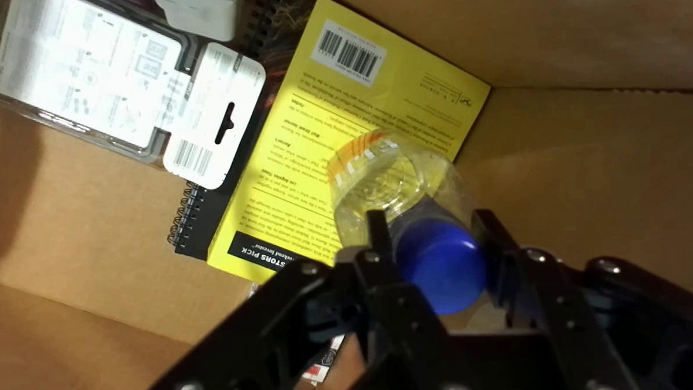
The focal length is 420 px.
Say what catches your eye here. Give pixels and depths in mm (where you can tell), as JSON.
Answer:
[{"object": "clear bottle", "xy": [408, 201]}, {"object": "box", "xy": [590, 42], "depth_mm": 159}]

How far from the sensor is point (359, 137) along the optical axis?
0.280 m

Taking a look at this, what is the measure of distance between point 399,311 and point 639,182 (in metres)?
0.125

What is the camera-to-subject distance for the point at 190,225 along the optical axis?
34.3 cm

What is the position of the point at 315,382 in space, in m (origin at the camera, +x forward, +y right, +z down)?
(0.393, -0.029, 0.174)

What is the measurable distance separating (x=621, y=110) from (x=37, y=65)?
345 mm

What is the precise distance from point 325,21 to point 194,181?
14.8 cm

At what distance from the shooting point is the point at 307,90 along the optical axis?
0.970 feet

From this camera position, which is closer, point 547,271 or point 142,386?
point 547,271

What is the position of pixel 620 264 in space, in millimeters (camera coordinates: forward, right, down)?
(117, 77, 19)

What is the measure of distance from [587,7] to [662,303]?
9.3 cm

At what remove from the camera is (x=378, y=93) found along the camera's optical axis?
0.301 m

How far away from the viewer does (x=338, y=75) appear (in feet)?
0.968

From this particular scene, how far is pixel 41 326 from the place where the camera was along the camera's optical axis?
32.6 cm

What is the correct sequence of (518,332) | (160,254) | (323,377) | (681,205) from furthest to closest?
1. (323,377)
2. (160,254)
3. (681,205)
4. (518,332)

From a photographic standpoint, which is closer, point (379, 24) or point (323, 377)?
point (379, 24)

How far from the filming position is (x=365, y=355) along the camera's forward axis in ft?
0.372

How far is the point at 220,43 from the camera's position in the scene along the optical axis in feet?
0.988
